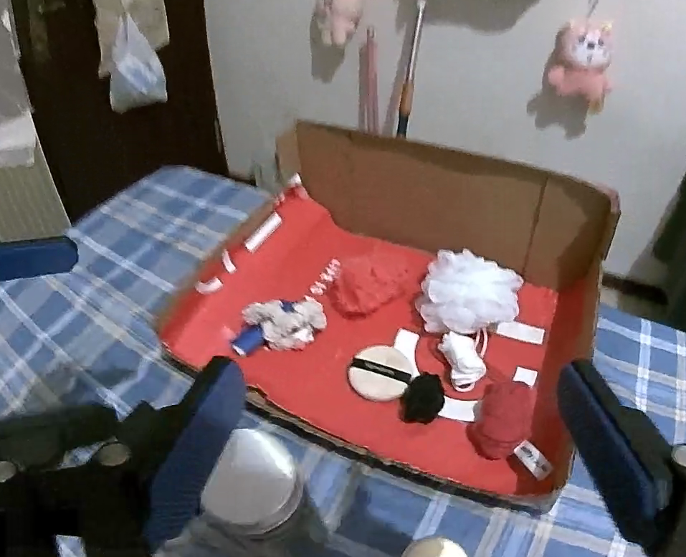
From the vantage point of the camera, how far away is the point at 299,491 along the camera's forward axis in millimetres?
213

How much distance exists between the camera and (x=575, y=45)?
0.913 metres

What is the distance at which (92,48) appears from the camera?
3.750ft

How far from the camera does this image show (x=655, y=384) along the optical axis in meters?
0.349

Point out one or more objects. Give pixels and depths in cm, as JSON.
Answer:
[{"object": "white puff", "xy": [469, 292], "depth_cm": 38.1}, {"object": "jar", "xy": [254, 492], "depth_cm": 20.2}]

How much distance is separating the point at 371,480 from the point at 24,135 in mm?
1313

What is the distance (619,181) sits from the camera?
1159 millimetres

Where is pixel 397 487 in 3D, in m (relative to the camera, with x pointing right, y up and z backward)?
(0.038, -0.163, -0.315)

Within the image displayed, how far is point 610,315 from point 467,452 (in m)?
0.235

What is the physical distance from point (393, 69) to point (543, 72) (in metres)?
0.486

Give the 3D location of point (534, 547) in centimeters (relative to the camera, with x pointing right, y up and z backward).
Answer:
(13.4, -20.6, -26.4)

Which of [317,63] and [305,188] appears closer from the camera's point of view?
[305,188]

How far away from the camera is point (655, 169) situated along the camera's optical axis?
1068 mm

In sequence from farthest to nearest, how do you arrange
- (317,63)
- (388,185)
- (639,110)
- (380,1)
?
1. (317,63)
2. (380,1)
3. (639,110)
4. (388,185)

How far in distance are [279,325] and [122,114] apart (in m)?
1.360

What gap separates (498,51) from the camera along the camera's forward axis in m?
1.110

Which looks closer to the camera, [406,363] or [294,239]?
[406,363]

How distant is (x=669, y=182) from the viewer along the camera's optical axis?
3.484 feet
